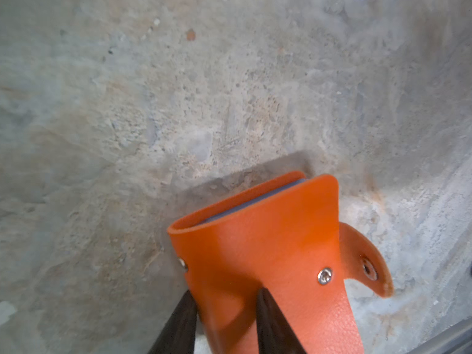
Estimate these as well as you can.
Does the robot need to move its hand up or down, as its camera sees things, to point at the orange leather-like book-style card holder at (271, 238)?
up

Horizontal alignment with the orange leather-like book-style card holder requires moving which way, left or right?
right

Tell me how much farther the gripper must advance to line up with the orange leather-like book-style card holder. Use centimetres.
0.6 centimetres

